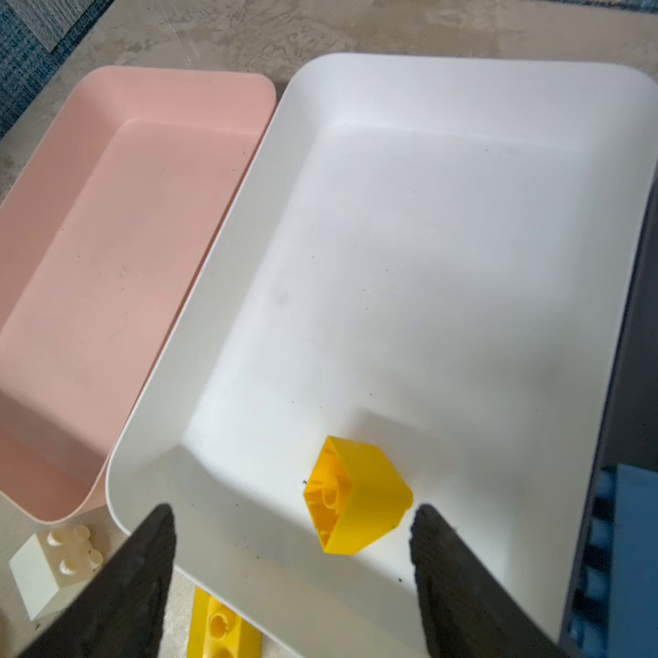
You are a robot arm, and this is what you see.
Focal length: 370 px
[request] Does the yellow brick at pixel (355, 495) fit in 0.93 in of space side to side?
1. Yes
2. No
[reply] 2
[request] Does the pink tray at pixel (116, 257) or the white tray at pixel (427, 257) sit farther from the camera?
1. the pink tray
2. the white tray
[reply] 1
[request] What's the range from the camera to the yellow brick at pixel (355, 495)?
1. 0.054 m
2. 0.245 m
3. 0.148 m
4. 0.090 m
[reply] 3
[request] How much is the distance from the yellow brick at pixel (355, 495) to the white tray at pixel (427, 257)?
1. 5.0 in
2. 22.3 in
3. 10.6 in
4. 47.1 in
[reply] 1
